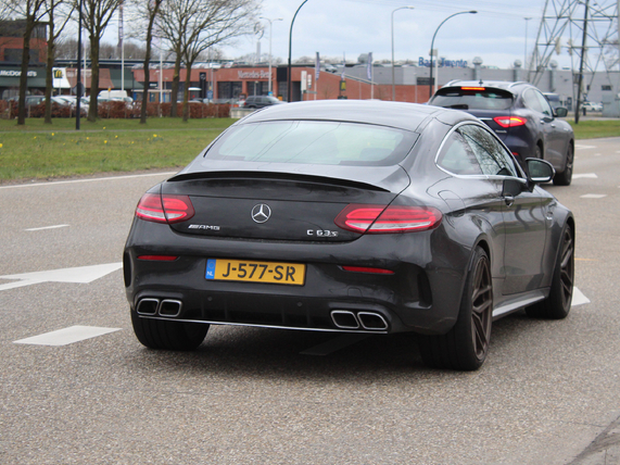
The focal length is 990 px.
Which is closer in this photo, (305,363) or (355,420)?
(355,420)

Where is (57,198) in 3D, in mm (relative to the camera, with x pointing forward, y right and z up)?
(14539, -3710, 502)

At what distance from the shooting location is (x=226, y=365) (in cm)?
520

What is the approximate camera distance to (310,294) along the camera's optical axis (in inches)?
184

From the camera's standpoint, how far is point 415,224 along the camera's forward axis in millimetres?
4707

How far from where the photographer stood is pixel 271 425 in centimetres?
411

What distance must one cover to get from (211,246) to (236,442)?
1.23 metres

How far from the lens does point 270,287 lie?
472cm

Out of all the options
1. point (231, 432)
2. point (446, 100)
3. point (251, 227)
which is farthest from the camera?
point (446, 100)

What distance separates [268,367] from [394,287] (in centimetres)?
90

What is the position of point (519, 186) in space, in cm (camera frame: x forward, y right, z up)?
(609, 129, 28)

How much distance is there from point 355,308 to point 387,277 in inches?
8.1

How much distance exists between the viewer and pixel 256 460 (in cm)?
366

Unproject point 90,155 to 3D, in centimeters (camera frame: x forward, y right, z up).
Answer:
(2370, -524, 183)

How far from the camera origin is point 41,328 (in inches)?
239

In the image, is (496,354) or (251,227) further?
(496,354)

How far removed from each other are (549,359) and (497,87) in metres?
10.5

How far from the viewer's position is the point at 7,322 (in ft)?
20.5

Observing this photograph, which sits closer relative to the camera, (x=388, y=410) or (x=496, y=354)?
(x=388, y=410)

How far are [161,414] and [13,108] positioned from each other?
181 ft

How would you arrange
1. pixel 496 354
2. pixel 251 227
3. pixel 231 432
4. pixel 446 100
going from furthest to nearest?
pixel 446 100 → pixel 496 354 → pixel 251 227 → pixel 231 432

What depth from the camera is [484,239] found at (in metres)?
5.25

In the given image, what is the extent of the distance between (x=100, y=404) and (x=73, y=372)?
2.15ft
